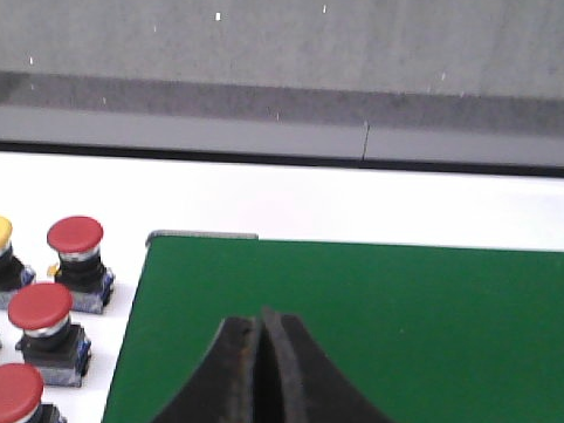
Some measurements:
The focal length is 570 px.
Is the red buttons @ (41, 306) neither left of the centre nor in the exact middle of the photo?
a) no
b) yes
a)
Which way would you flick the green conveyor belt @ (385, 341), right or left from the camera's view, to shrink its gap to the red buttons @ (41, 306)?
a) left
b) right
a)
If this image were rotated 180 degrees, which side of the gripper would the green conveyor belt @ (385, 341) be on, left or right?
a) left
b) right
a)
